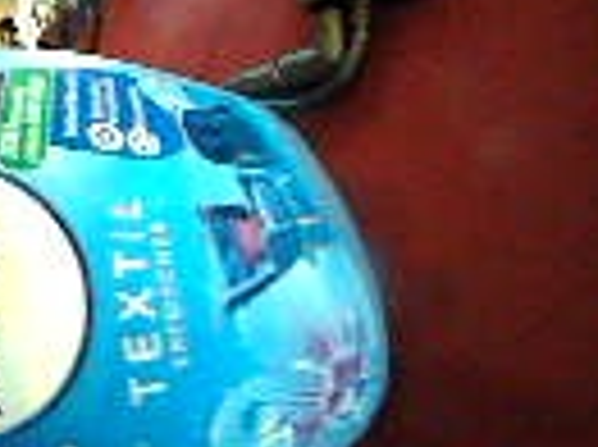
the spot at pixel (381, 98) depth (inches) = 3.5
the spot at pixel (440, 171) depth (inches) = 3.1
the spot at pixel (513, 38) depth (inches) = 2.5
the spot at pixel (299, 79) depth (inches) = 3.7
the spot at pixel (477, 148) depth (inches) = 2.9
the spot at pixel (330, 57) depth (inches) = 3.4
